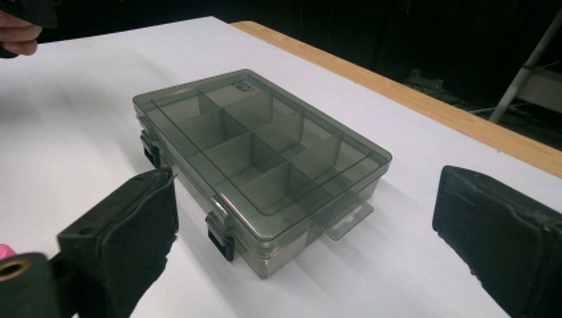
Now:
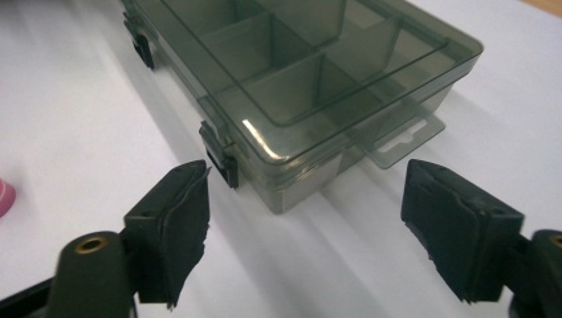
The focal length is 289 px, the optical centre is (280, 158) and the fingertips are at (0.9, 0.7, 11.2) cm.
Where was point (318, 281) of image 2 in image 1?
out of view
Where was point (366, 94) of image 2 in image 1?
[322, 190]
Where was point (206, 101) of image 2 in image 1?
[214, 199]
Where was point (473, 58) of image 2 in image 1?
[387, 163]
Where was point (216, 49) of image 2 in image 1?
[214, 158]
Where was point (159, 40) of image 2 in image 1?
[170, 150]
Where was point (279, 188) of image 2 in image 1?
[265, 257]
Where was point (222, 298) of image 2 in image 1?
out of view
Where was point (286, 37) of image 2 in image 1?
[264, 149]
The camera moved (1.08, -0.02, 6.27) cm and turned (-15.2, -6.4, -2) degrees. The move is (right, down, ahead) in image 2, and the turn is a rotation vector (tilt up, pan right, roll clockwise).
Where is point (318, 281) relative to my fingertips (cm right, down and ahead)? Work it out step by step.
In image 1: out of view, so can't triangulate
Depth by eye ≈ 12.6 cm
Right of the camera = (x − centre x) × depth / focal length = (318 − 280) × 12.6 / 289 = 1.7 cm
Down from the camera = (y − centre y) × depth / focal length = (281 − 158) × 12.6 / 289 = 5.4 cm
From the fingertips = (right, down, depth) − fingertips = (1.7, 5.4, 12.6) − (0.9, 0.7, 11.2) = (0.8, 4.7, 1.4) cm
Would closing now pinch that exact spot? no
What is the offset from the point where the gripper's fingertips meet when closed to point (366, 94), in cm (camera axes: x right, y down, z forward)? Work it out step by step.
In image 1: (322, 190)
Lens distortion: small
Corrected for the turn = (322, 190) rotated by (15.2, 6.4, 2) degrees = (356, 115)
Disparity in y = 115 − 94 = 21 px
Pixels from centre = 115 − 158 = -43 px
Depth = (focal length × move down − pixels from centre × move ahead) / disparity = (289 × (-0.02) − (-43) × 6.27) / 21 = (-5.78 − (-269.61)) / 21 = 263.83 / 21 = 12.6 cm
Right of the camera = (x − centre x) × depth / focal length = (366 − 280) × 12.6 / 289 = 3.7 cm
Down from the camera = (y − centre y) × depth / focal length = (94 − 158) × 12.6 / 289 = -2.8 cm
From the fingertips = (right, down, depth) − fingertips = (3.7, -2.8, 12.6) − (0.9, 0.7, 11.2) = (2.8, -3.5, 1.4) cm
Would closing now pinch that exact spot? no
